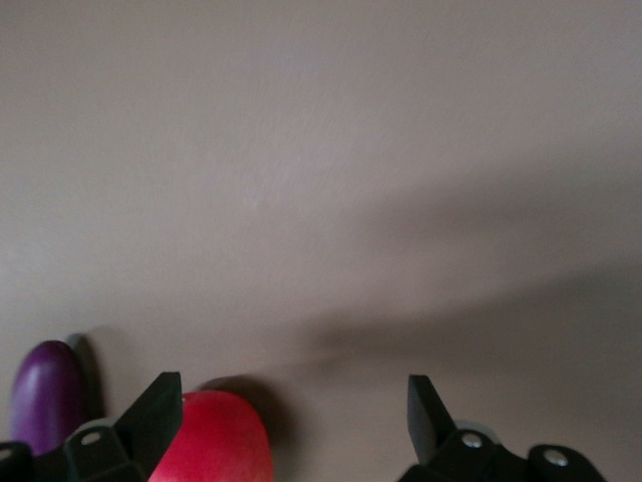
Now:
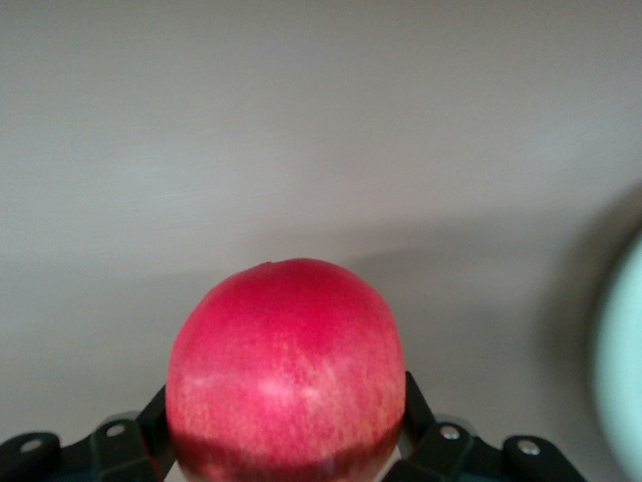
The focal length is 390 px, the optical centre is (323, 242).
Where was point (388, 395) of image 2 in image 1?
moved
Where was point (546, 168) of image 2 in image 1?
out of view
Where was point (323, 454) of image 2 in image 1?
out of view
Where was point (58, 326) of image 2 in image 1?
[312, 191]
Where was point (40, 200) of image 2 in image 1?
[268, 53]
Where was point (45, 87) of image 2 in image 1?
out of view
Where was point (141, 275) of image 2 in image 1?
[396, 106]
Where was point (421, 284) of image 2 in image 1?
out of view
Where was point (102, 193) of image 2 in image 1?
[334, 22]
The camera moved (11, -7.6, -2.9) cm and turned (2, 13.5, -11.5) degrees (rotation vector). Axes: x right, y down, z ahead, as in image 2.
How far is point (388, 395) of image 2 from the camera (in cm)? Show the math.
Match in image 1: it moved, so can't triangulate
Depth ≈ 11.2 cm
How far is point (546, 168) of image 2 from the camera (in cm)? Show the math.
Match in image 1: out of view, so can't triangulate
Depth ≈ 22.2 cm
